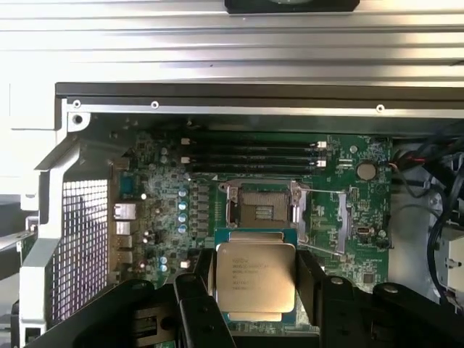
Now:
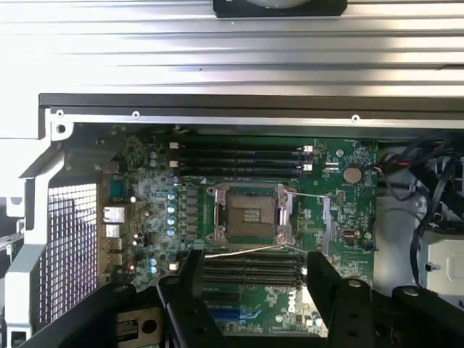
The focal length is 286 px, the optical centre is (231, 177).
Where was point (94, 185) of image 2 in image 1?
[105, 181]
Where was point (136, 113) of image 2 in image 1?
[155, 103]
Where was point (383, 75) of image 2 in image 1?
[398, 71]
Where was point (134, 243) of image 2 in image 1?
[144, 240]
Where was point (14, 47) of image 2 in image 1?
[23, 43]
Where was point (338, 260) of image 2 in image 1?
[352, 258]
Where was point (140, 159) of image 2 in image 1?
[150, 156]
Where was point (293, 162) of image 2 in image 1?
[306, 159]
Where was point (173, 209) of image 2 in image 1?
[184, 206]
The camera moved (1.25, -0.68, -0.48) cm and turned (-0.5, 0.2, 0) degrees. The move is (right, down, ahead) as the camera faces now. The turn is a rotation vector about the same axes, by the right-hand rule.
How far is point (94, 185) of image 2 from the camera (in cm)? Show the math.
Same point in image 1: (105, 181)
Lens distortion: small
Corrected for the turn = (105, 181) rotated by (0.5, -0.2, 0) degrees = (104, 179)
Shift in x = 104 − 94 = 10 px
Pixels from centre = 104 − 231 = -127 px
Depth = (focal length × move right − pixels from centre × move ahead) ÷ shift = (286 × 1.25 − (-127) × (-0.48)) ÷ 10 = (357.5 − 60.96) ÷ 10 = 296.54 ÷ 10 = 29.7 cm
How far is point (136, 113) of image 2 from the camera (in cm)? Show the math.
Same point in image 1: (155, 103)
Lens distortion: small
Corrected for the turn = (155, 103) rotated by (0.5, -0.2, 0) degrees = (154, 100)
Shift in x = 154 − 136 = 18 px
Pixels from centre = 154 − 231 = -77 px
Depth = (focal length × move right − pixels from centre × move ahead) ÷ shift = (286 × 1.25 − (-77) × (-0.48)) ÷ 18 = (357.5 − 36.96) ÷ 18 = 320.54 ÷ 18 = 17.8 cm
